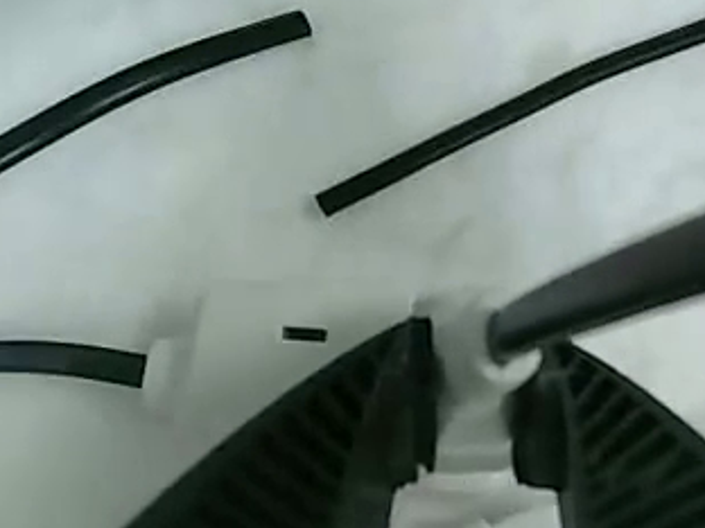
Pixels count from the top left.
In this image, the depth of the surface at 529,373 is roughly 123 millimetres.
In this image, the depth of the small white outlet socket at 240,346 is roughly 164 millimetres.
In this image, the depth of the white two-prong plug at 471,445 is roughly 130 millimetres.
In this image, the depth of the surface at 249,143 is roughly 187 millimetres.
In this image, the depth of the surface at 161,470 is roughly 172 millimetres.
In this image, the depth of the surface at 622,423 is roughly 111 millimetres.
